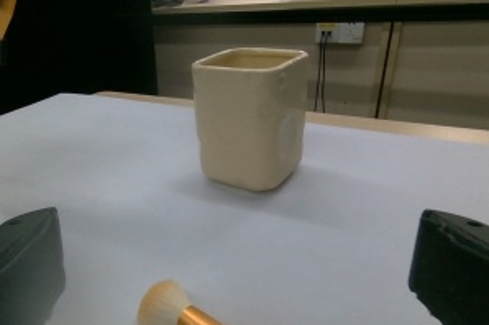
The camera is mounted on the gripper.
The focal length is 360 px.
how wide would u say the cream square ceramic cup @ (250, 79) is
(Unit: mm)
96 millimetres

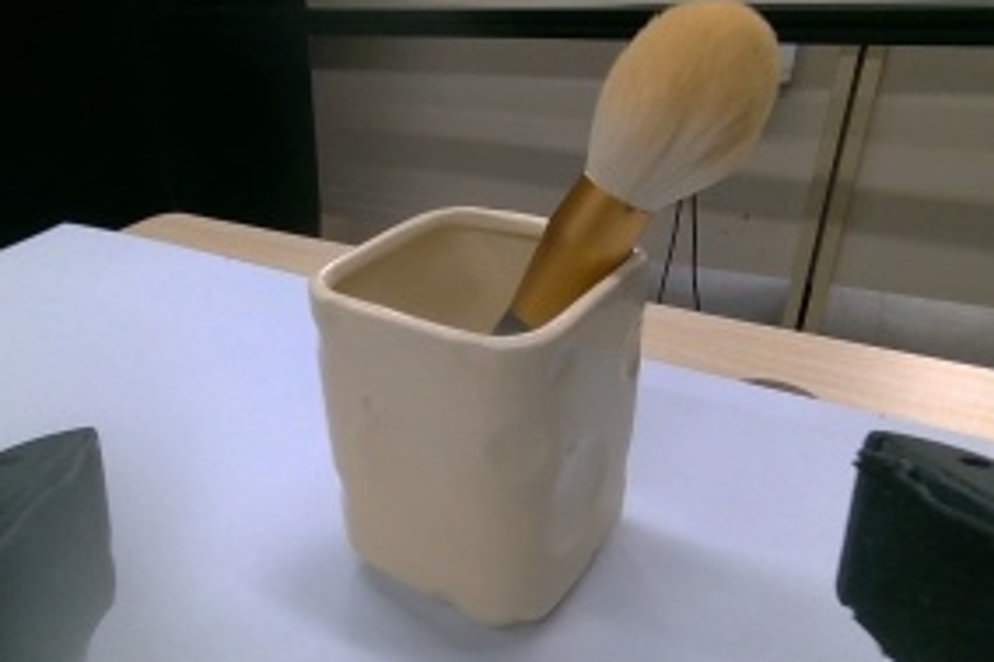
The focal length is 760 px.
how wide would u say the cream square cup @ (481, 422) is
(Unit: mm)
95 millimetres

